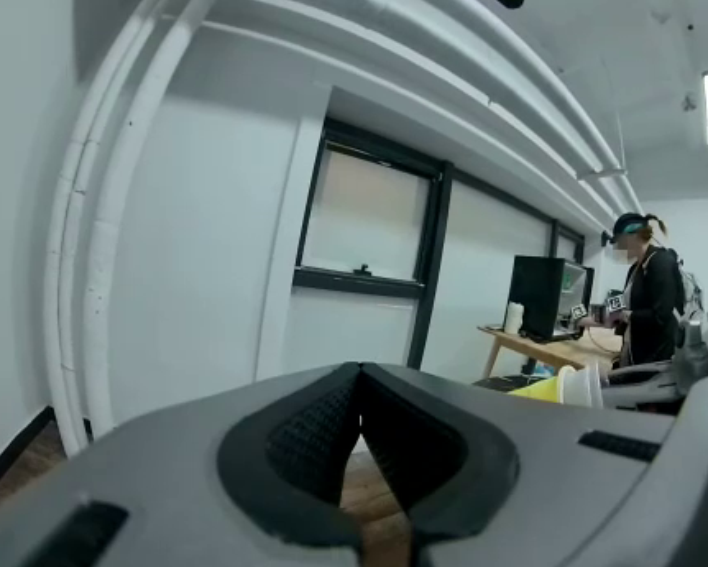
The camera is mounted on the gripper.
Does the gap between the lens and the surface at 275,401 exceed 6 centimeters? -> Yes
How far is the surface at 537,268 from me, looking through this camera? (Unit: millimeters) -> I'd say 1269 millimeters.
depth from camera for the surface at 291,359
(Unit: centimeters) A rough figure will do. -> The surface at 291,359 sits about 135 centimeters away.
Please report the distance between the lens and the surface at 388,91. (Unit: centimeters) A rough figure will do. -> Looks like 98 centimeters.
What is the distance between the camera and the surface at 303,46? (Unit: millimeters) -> It's about 796 millimeters away.
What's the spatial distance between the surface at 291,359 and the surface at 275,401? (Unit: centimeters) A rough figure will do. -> Close to 136 centimeters.
